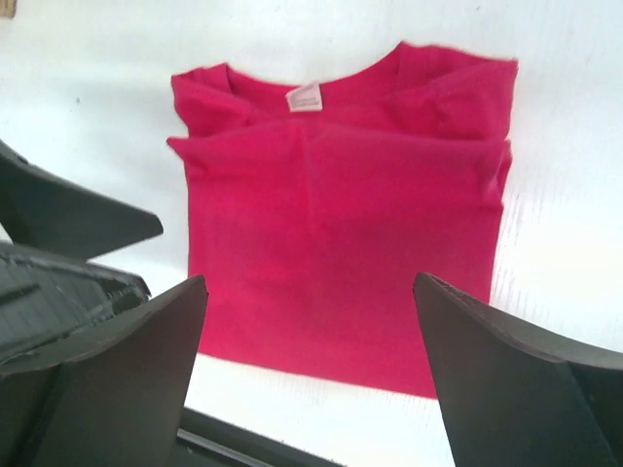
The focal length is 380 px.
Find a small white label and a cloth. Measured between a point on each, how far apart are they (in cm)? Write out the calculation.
Small white label: at (304, 99), depth ≈ 29.6 cm
Cloth: at (321, 209), depth ≈ 29.4 cm
Difference across the image ≈ 8.6 cm
Depth difference = 29.6 - 29.4 = 0.2 cm
Total distance = √(difference across the image² + depth difference²) = √(8.6² + 0.2²) = 8.6 cm
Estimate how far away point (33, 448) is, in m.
0.061
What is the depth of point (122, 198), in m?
0.359
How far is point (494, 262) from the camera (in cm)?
25.7
